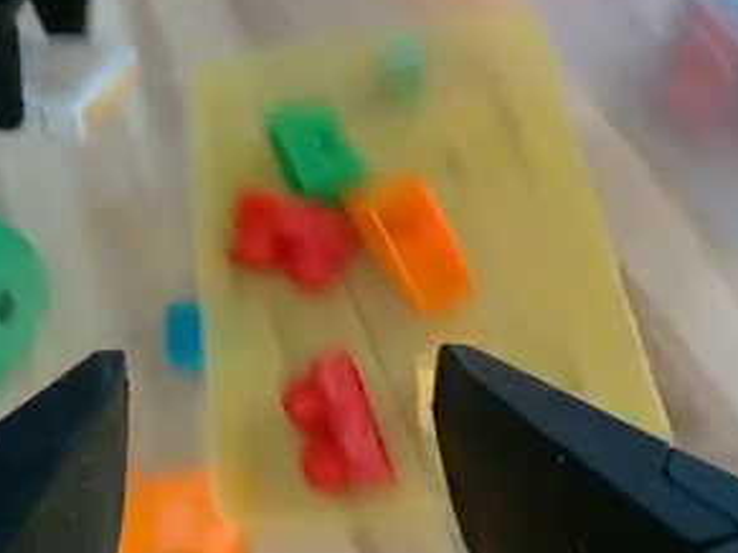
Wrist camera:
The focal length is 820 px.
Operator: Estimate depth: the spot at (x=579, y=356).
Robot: 0.436 m.
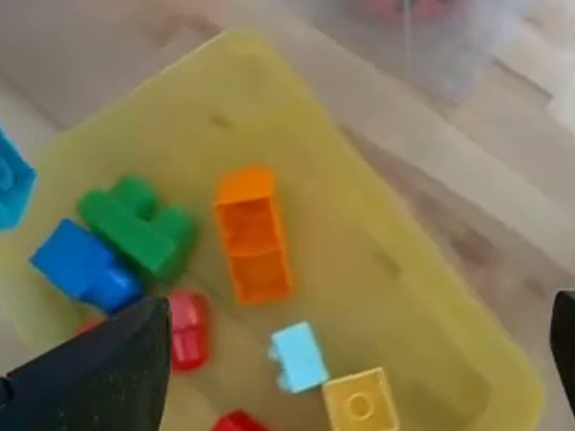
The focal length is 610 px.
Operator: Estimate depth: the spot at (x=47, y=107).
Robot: 0.414 m.
